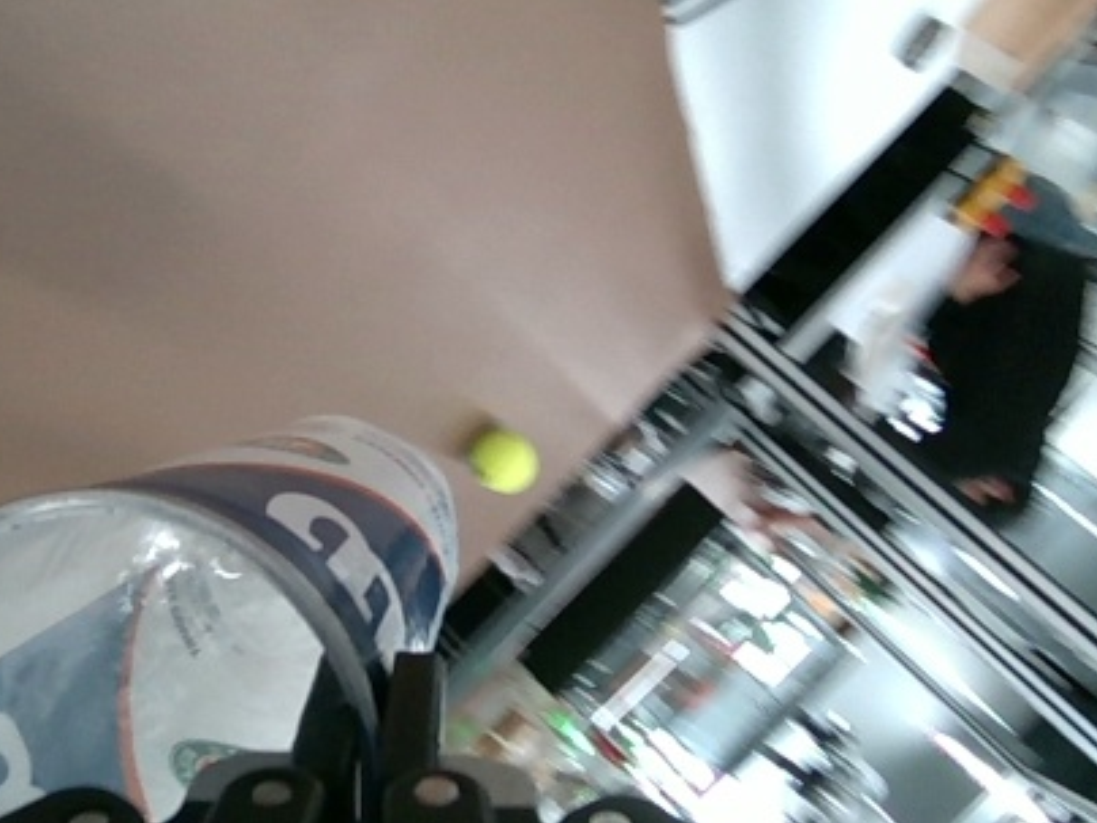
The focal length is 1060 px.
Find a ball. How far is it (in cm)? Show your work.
Location: (500, 454)
Endpoints: (479, 435), (529, 485)
Span in the image = sqrt((529 - 479)^2 + (485 - 435)^2) = 71 px
Physical span ≈ 8.2 cm
Distance from the camera = focal length * physical span / span in the image = 1060 * 8.2 / 71 = 122.4 cm
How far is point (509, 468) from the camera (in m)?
1.166
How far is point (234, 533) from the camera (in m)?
0.149
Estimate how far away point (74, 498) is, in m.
0.153
